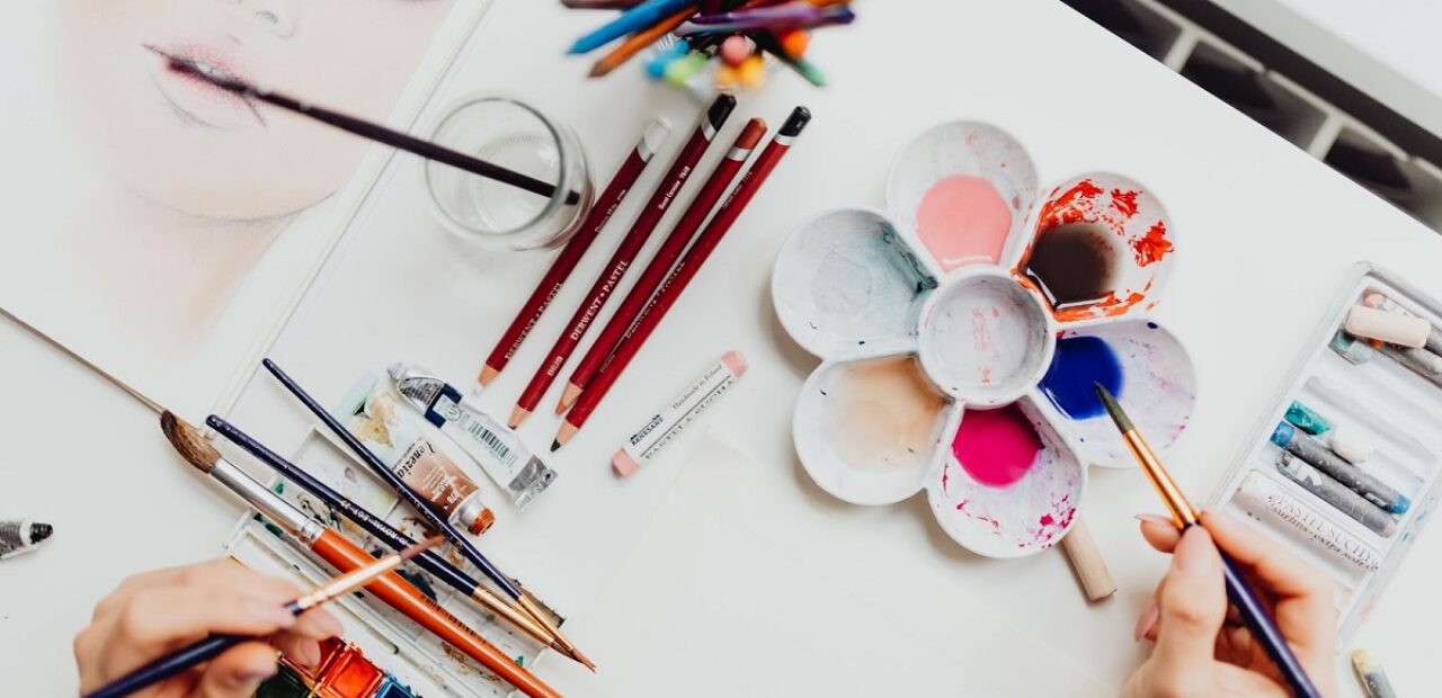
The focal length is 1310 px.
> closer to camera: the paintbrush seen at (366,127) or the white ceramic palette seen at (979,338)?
paintbrush
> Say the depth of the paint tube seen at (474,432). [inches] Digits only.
21.7
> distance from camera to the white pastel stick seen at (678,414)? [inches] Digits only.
21.6
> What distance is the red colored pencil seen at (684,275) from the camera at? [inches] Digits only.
21.4
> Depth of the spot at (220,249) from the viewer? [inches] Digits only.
21.5
